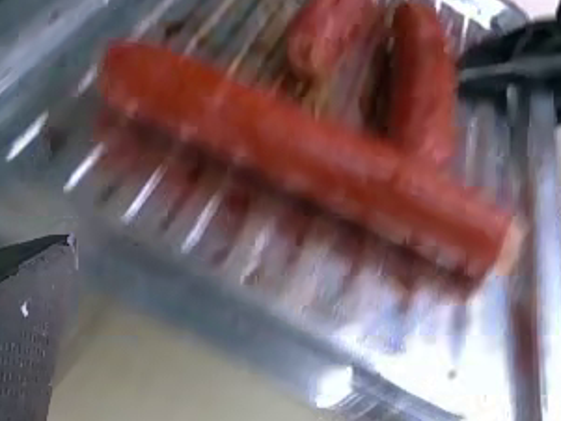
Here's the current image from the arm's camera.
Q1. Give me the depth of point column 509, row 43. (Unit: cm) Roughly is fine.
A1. 25 cm

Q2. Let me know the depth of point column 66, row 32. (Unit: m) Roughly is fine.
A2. 0.18 m

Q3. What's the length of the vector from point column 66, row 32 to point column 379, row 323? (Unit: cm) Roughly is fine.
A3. 10 cm

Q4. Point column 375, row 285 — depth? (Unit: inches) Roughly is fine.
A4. 6 in

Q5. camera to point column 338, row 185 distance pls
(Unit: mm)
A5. 162 mm

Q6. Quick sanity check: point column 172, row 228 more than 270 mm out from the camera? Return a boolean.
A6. false

